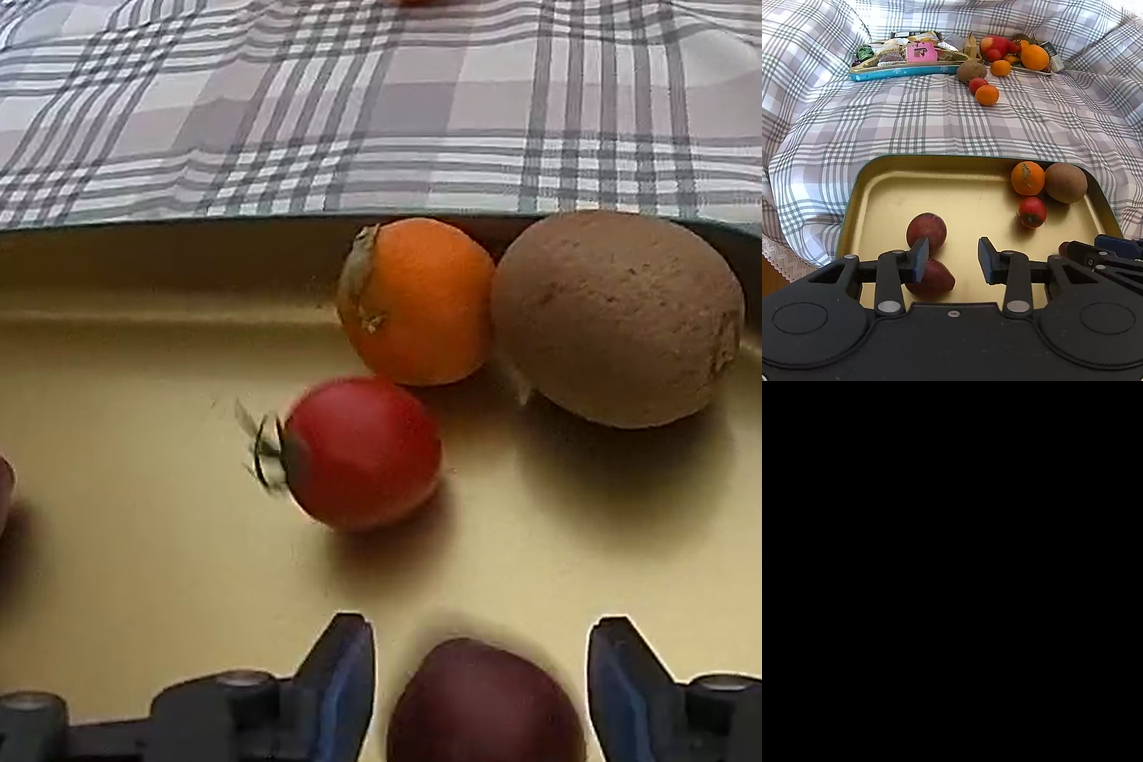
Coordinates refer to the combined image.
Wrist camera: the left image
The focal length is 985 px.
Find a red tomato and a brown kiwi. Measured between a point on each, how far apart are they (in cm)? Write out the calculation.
Red tomato: at (359, 451), depth: about 21.3 cm
Brown kiwi: at (613, 315), depth: about 21.2 cm
Gap across the image: about 6.3 cm
Depth gap = 21.3 - 21.2 = 0.1 cm
Straight-line distance = sqrt(gap across the image^2 + depth gap^2) = sqrt(6.3^2 + 0.1^2) = 6.3 cm
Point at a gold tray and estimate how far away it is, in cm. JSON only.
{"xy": [196, 235], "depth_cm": 27.2}
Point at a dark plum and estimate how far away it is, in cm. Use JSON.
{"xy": [483, 745], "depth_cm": 13.5}
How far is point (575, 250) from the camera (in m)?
0.222
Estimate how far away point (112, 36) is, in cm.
38.2
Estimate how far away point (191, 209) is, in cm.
28.8
